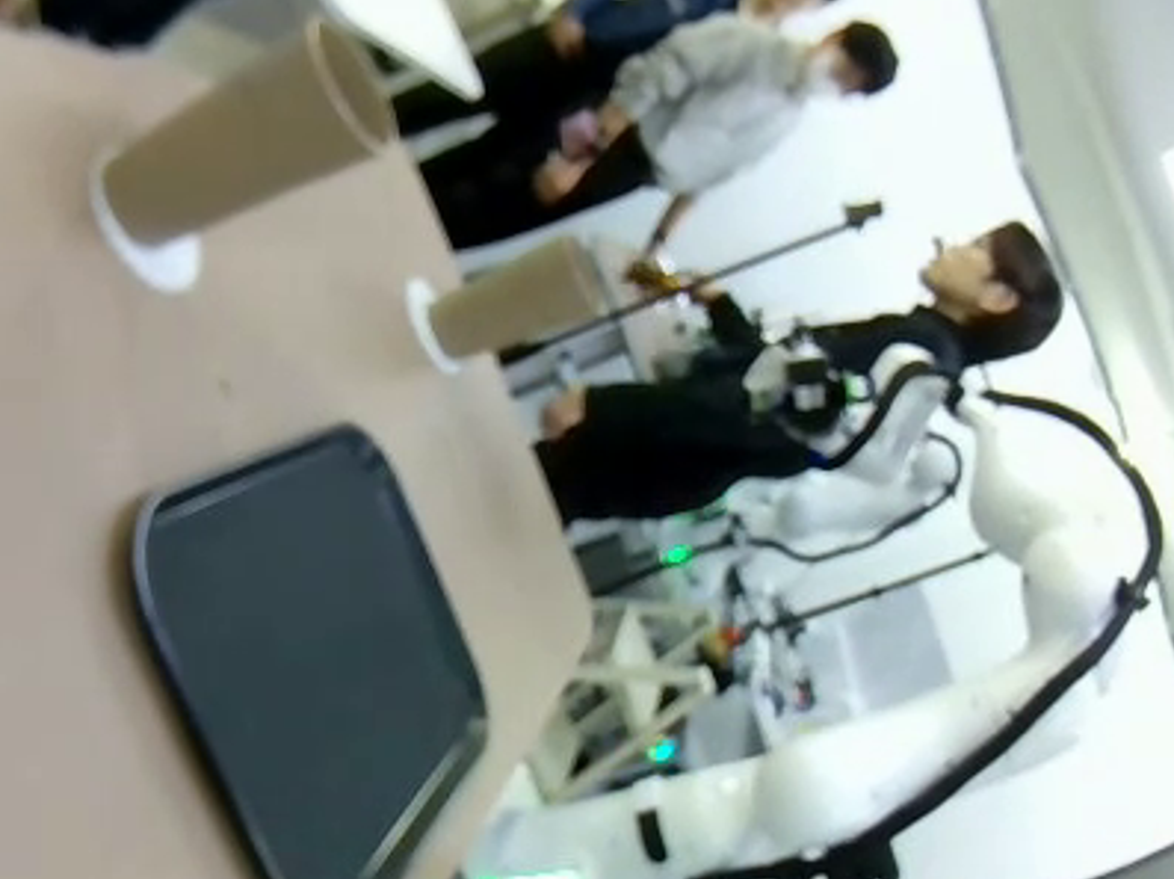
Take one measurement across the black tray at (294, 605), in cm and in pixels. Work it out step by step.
Physical span ≈ 26.1 cm
Edges: (234, 469), (404, 867)
Span in pixels = √((404 - 234)² + (867 - 469)²) = 433 px
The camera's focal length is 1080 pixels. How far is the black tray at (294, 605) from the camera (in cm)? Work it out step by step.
Depth = focal length × physical span / span in pixels = 1080 × 26.1 / 433 = 65.1 cm
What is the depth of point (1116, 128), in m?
2.820
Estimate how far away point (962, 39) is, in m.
2.707
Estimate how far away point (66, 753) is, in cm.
43.9
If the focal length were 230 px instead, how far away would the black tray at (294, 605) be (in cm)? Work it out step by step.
Depth = focal length × physical span / span in pixels = 230 × 26.1 / 433 = 13.9 cm
